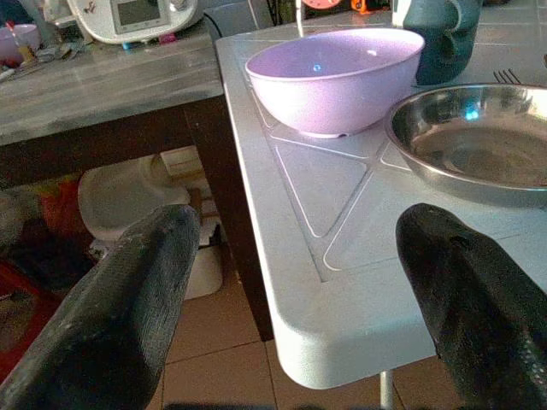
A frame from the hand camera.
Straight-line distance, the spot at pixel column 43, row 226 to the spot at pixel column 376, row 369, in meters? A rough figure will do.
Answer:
1.15 meters
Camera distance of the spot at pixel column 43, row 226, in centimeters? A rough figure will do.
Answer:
104 centimeters
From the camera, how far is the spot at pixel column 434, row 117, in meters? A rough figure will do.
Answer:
0.26 meters
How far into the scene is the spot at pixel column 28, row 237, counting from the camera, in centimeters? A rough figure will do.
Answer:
103 centimeters
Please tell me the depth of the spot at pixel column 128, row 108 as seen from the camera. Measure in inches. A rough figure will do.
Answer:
18 inches
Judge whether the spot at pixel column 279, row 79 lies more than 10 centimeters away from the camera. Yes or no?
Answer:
Yes
